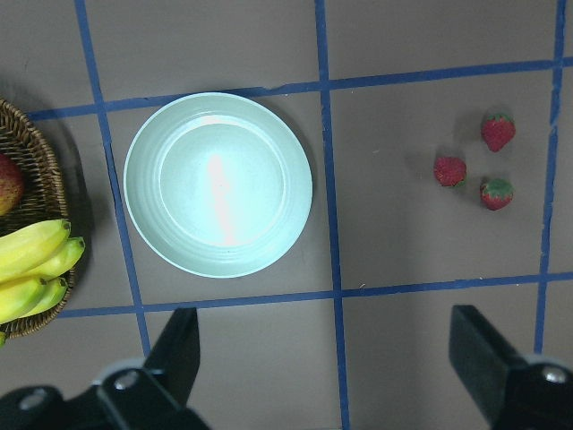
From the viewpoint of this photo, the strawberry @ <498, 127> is 41 centimetres away.
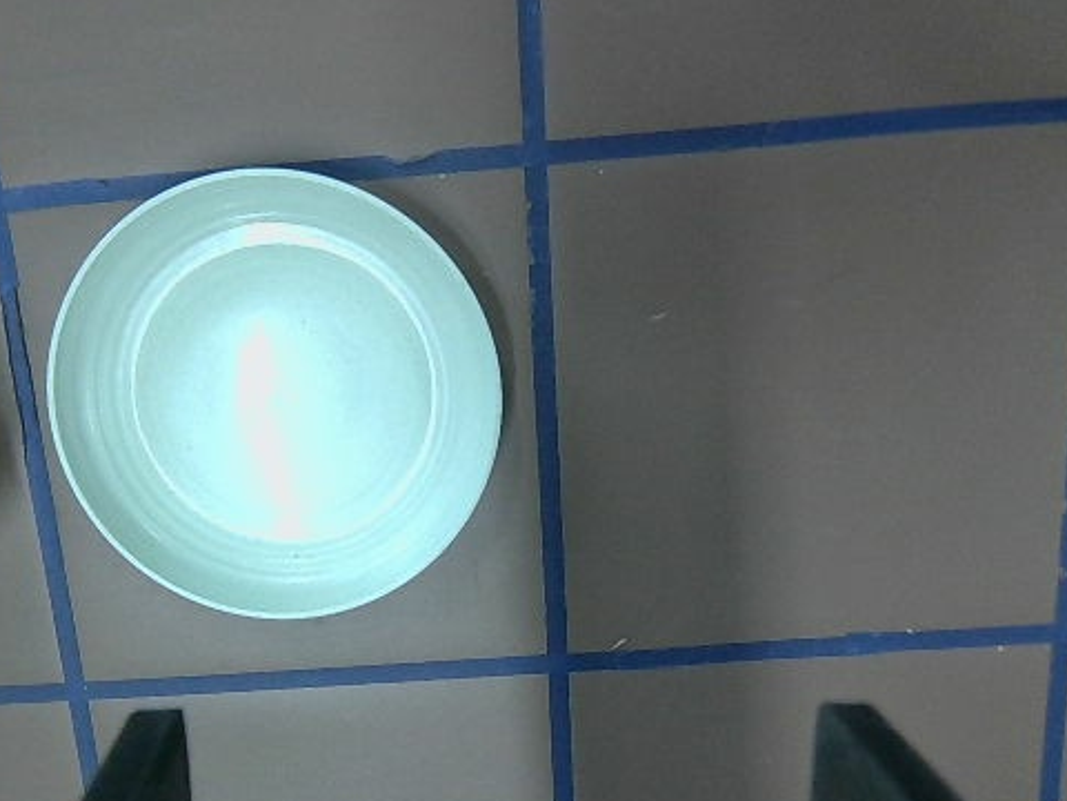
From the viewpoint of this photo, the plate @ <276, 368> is 46 centimetres away.
